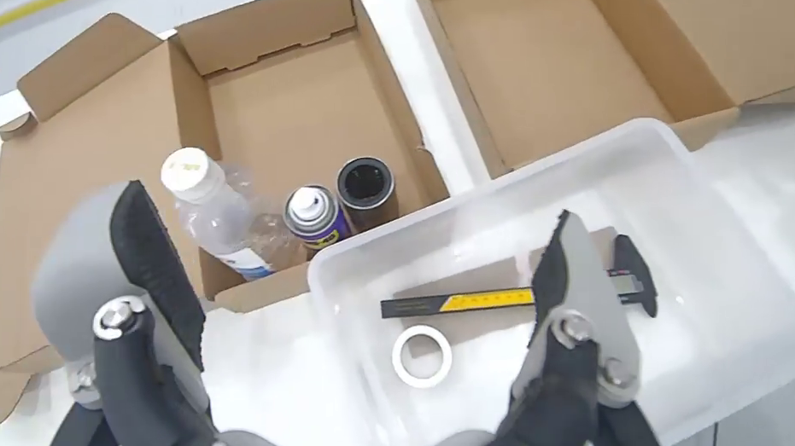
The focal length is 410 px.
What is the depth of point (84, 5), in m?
1.91
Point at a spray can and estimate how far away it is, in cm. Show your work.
Position in the image: (316, 218)
Opposite edges: (289, 228), (339, 205)
Size in the image = √((339 − 289)² + (228 − 205)²) = 55 px
Physical size ≈ 4.2 cm
Depth = focal length × physical size ÷ size in the image = 410 × 4.2 ÷ 55 = 31.3 cm
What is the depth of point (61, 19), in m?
1.89
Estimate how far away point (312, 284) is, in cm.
29.4
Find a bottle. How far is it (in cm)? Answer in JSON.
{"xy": [221, 212], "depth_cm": 26.6}
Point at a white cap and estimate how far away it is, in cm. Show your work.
Position in the image: (190, 175)
Opposite edges: (170, 154), (210, 194)
Size in the image = √((210 − 170)² + (194 − 154)²) = 57 px
Physical size ≈ 3.3 cm
Depth = focal length × physical size ÷ size in the image = 410 × 3.3 ÷ 57 = 23.7 cm
